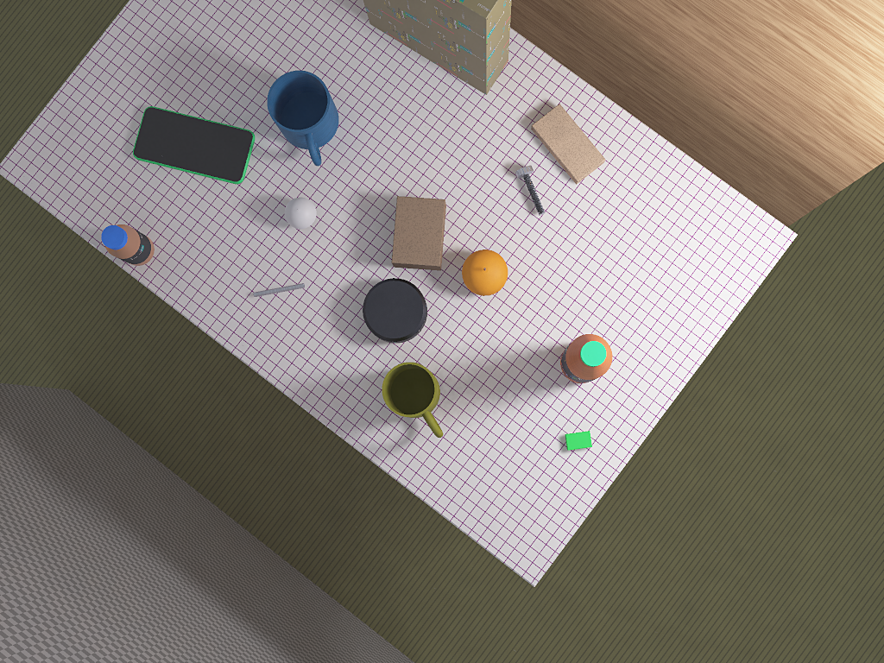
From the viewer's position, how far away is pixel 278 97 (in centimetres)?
149.9

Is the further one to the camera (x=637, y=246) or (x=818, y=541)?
(x=818, y=541)

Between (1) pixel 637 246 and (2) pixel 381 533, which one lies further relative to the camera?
(2) pixel 381 533

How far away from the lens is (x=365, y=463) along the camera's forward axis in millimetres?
2381

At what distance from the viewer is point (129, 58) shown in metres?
1.56

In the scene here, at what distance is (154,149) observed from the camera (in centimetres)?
154.2

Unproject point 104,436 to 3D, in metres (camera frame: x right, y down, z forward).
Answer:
(-0.682, 0.212, 2.265)

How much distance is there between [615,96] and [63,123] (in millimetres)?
832

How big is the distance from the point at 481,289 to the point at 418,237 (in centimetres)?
10.9

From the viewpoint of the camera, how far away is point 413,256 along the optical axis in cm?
147.9

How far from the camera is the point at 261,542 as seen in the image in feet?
7.77

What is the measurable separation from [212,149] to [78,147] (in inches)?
7.53

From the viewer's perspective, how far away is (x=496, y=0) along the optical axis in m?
1.25

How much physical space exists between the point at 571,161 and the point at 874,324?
1153 millimetres

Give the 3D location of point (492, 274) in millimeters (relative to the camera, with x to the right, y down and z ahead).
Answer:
(66, -75, 1460)

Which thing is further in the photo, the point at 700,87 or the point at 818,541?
the point at 818,541

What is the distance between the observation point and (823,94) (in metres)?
1.29

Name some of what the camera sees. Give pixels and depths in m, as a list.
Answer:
- ball [300,212]: 1.491 m
- box [568,143]: 1.507 m
